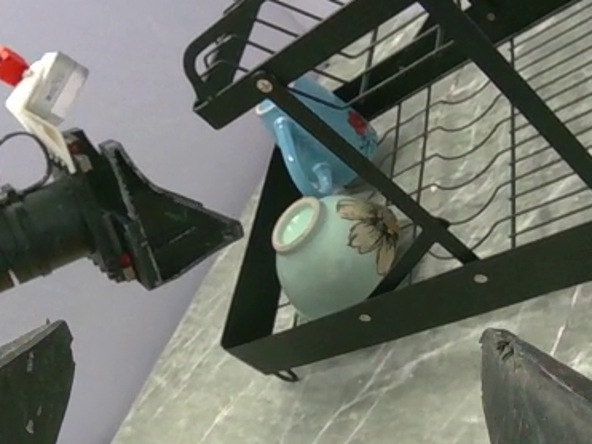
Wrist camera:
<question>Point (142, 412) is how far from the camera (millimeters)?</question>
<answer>Point (142, 412) appears at a camera distance of 777 mm.</answer>
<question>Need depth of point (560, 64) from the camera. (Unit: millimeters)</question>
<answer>The picture puts point (560, 64) at a depth of 583 mm.</answer>
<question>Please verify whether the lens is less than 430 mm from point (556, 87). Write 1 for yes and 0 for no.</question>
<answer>0</answer>
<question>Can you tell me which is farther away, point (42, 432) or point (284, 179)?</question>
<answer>In this photo, of point (42, 432) and point (284, 179), the more distant one is point (284, 179).</answer>
